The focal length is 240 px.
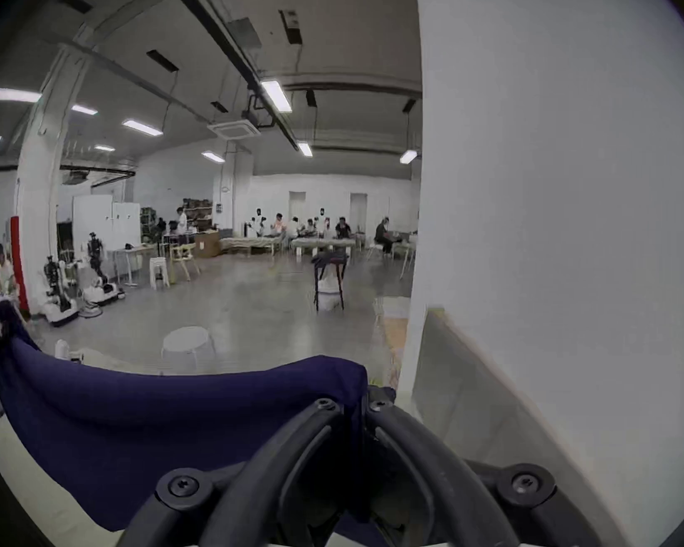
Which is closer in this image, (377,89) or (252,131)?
(377,89)

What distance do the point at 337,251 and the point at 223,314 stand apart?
1.665m

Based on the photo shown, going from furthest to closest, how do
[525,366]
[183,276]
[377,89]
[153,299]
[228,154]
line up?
[228,154] > [183,276] > [377,89] > [153,299] > [525,366]

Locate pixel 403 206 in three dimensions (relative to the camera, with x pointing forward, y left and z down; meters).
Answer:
(7.289, -1.952, -2.188)

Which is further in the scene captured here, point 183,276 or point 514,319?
point 183,276

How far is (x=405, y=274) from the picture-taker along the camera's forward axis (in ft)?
16.844

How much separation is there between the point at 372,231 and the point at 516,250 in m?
7.117

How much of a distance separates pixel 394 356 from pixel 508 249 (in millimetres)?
1678

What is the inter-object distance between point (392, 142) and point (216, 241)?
677.1cm

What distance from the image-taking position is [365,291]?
388.5 centimetres

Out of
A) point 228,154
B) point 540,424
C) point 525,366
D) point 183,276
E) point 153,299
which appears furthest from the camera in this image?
point 228,154

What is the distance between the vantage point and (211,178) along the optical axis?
7.063m

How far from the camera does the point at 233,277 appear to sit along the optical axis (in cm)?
447.4

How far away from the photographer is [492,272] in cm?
49.0

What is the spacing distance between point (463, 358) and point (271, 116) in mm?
5817

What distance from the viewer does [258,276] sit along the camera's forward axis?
4.569 meters

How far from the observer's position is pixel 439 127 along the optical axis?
0.830 m

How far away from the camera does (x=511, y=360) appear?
37.6cm

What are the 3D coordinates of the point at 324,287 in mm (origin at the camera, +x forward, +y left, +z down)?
(2970, 221, 169)

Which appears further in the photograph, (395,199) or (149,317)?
(395,199)

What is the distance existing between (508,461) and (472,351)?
0.278 metres

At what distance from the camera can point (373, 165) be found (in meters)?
7.270

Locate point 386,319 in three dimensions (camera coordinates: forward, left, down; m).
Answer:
(2.670, -0.509, 0.537)
